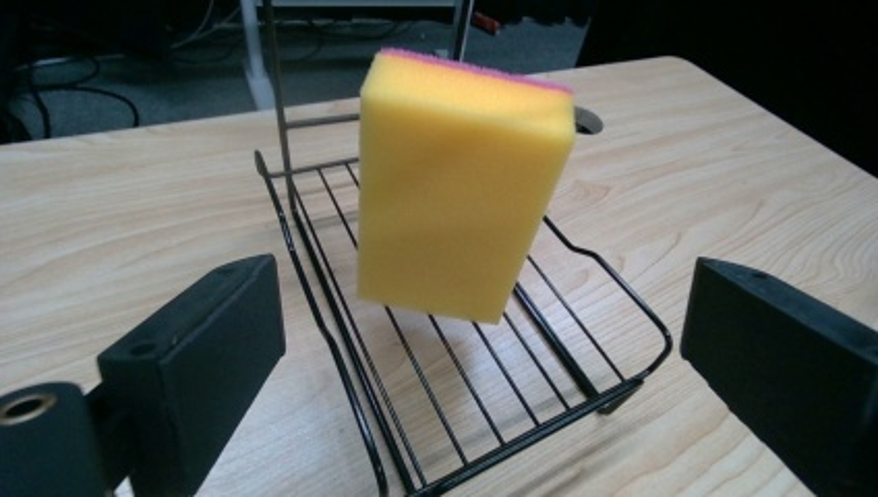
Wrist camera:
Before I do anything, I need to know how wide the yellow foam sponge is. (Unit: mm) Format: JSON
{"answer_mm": 65}
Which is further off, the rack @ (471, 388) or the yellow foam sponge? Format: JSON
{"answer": "rack"}
